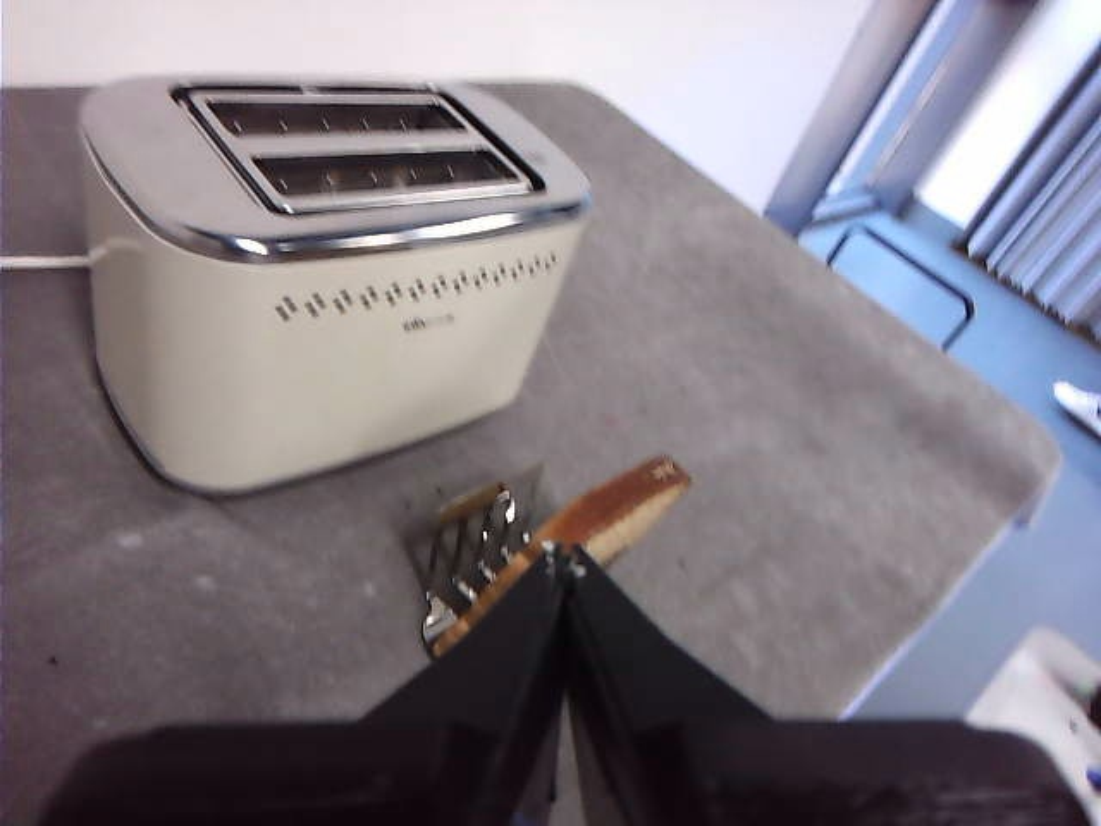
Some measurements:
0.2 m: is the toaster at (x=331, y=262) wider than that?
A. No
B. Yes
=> B
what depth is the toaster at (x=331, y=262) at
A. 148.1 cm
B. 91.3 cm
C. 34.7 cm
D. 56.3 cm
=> C
